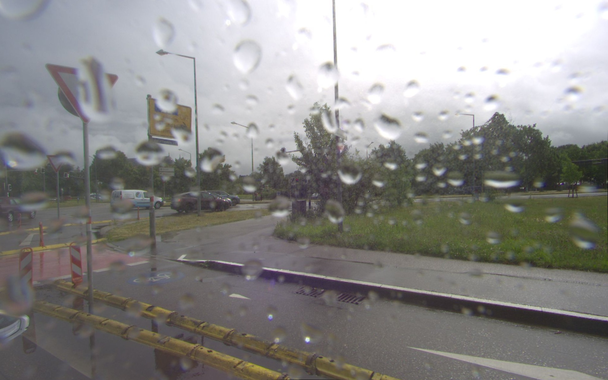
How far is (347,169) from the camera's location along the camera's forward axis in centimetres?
1831

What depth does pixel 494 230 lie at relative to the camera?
876 cm

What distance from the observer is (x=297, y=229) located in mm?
9885

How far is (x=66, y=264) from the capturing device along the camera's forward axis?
23.0 ft

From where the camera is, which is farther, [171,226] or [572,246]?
[171,226]

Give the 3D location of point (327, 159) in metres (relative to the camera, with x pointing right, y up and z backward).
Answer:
(1.18, 1.81, -15.94)

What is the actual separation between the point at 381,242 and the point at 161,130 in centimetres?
743

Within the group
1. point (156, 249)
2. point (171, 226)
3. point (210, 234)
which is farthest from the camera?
point (171, 226)

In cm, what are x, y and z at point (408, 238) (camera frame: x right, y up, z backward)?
(245, -97, -732)

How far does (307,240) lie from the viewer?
8.96m

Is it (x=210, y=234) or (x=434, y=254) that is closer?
(x=434, y=254)

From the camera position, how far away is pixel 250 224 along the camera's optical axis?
1480 cm

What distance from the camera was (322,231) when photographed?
9359 millimetres

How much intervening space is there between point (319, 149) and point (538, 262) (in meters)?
11.9

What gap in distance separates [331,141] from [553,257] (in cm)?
1210

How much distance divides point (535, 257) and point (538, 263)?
126 millimetres

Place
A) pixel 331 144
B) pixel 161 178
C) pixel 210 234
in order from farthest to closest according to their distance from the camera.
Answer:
pixel 161 178, pixel 331 144, pixel 210 234

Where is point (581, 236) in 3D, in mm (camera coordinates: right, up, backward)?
(6839, -971, -7677)

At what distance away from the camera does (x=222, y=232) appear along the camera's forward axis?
11668mm

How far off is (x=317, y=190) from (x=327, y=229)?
670 centimetres

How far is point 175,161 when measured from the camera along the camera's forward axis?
67567 millimetres

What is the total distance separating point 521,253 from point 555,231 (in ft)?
12.4

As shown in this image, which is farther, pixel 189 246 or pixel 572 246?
pixel 189 246
